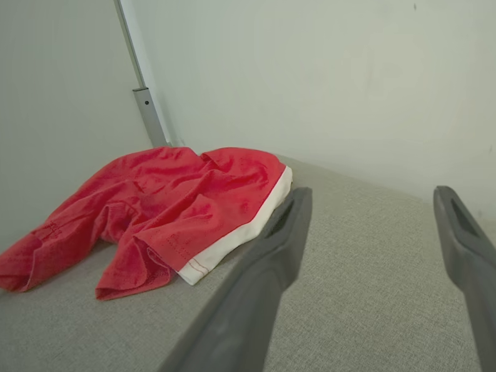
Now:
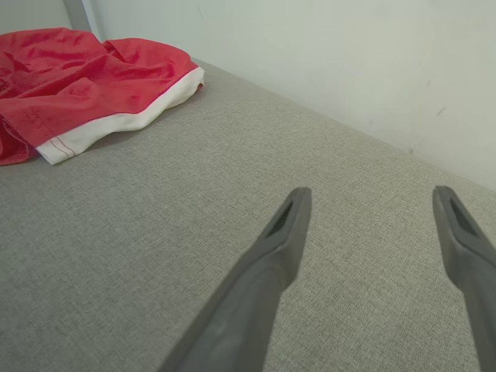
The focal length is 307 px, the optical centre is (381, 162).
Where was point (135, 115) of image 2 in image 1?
[250, 223]
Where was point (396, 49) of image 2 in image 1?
[455, 120]
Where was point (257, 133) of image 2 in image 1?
[355, 225]
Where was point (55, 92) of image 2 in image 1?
[180, 213]
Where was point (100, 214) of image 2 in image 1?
hidden
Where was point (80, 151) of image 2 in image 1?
[212, 268]
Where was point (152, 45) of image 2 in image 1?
[243, 152]
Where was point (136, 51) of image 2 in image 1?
[230, 159]
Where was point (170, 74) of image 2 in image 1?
[264, 177]
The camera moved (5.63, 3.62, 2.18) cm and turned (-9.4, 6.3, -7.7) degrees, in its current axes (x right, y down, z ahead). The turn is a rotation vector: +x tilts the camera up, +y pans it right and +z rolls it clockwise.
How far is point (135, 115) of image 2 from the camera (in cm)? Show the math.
In image 1: (250, 223)
Lens distortion: too large to triangulate
Estimated depth ≈ 27.6 cm
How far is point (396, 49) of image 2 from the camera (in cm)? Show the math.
In image 1: (455, 120)
Lens distortion: small
Without the rotation = (455, 120) rotated by (9.4, -6.3, 7.7) degrees = (430, 77)
Shift in x = 430 − 396 = 34 px
Pixels from centre = 430 − 381 = 49 px
Depth = (focal length × move right − pixels from centre × move ahead) / shift = (307 × 5.63 − 49 × 2.18) / 34 = (1728.41 − 106.82) / 34 = 1621.59 / 34 = 47.7 cm
